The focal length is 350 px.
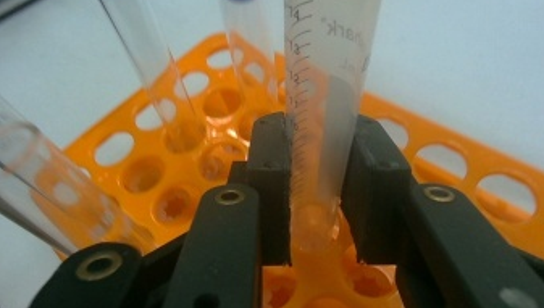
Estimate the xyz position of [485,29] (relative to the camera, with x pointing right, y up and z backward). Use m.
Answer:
(0.142, 0.083, -0.224)

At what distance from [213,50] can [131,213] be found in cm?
9.1

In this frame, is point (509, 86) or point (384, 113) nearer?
point (384, 113)

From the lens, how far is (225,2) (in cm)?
9.4

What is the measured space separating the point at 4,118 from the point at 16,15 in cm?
30.6

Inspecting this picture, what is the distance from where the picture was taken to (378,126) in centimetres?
9.4

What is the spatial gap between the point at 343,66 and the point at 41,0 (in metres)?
0.381

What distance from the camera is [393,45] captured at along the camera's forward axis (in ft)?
0.755

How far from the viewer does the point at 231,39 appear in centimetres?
10.5

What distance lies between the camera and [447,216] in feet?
0.215

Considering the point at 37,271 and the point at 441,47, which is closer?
the point at 37,271

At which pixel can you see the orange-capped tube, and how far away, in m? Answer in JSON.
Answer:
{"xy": [326, 74], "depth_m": 0.067}

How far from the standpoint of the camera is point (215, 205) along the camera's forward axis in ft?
0.234

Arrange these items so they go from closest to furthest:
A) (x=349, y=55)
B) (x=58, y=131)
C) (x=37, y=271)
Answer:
(x=349, y=55) → (x=37, y=271) → (x=58, y=131)

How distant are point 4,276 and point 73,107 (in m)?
0.114

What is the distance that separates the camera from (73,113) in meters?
0.241

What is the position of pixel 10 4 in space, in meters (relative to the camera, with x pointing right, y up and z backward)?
(-0.236, 0.136, -0.324)

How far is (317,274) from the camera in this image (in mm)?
110
